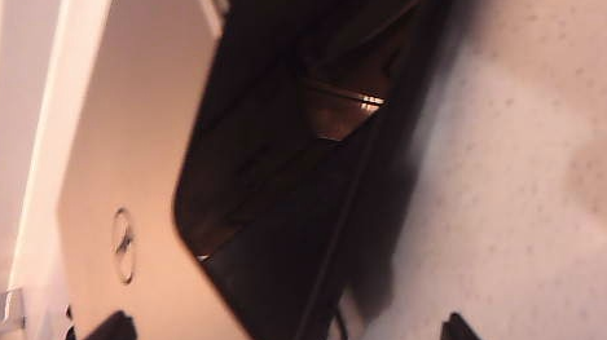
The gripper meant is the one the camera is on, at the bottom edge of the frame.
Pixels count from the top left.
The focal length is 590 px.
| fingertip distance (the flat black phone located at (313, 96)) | 9 cm |
